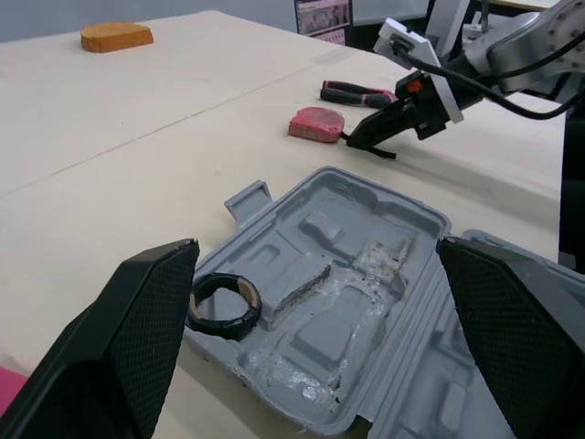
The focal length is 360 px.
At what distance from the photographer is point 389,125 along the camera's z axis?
1.245 ft

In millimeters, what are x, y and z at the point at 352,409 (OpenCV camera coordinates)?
(28, 88, 166)

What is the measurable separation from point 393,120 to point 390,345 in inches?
9.92

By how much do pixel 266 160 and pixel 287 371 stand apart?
9.28 inches

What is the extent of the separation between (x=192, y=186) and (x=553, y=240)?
327mm

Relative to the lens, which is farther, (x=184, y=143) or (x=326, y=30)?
(x=326, y=30)

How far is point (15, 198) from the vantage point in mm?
294

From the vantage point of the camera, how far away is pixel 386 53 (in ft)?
1.138

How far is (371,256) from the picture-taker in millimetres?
263

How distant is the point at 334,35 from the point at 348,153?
2.828 ft

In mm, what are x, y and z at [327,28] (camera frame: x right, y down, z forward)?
(108, -575, 1072)

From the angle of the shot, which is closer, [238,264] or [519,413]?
[519,413]

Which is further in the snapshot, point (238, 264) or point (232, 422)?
point (238, 264)

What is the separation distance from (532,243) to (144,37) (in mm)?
683

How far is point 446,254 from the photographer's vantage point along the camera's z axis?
0.098 metres

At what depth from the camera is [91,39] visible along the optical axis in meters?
0.591

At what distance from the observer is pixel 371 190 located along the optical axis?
31.1 cm

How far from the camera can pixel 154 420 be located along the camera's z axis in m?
0.074

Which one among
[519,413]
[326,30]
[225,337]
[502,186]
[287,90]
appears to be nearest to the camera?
[519,413]

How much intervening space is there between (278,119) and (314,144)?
0.245ft

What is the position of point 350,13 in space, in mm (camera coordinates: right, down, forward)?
(185, -651, 1121)

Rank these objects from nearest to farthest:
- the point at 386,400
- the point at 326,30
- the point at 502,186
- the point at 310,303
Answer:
the point at 386,400
the point at 310,303
the point at 502,186
the point at 326,30

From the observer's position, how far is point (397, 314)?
219 millimetres
